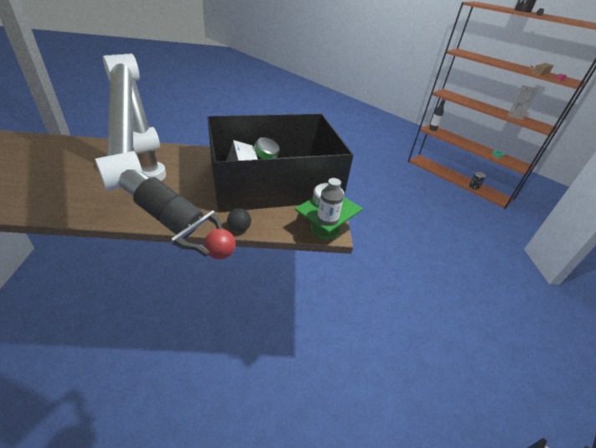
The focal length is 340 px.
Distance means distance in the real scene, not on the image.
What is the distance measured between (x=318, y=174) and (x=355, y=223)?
3.582ft

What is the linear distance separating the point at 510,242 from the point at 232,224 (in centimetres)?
184.6

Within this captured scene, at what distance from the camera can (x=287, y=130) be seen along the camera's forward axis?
121.4 cm

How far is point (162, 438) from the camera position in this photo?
1.103m

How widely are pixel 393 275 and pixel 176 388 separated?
1.127 m

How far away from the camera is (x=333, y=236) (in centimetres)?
95.6

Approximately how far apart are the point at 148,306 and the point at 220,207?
0.768m

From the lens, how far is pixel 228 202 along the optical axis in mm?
988

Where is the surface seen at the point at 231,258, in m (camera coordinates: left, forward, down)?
(0.342, 1.739, 0.179)

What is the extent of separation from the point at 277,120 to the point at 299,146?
0.137 metres

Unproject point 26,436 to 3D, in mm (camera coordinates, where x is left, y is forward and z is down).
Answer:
(872, 1071, 681)

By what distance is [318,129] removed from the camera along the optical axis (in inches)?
48.97

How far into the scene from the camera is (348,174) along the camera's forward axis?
1.036 meters

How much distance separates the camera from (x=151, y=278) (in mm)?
1597

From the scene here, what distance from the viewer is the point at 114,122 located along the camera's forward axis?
30.49 inches

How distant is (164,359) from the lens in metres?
1.304

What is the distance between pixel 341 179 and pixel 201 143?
74.84 inches

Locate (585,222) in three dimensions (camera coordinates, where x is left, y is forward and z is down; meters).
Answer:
(-1.363, 1.616, -0.007)
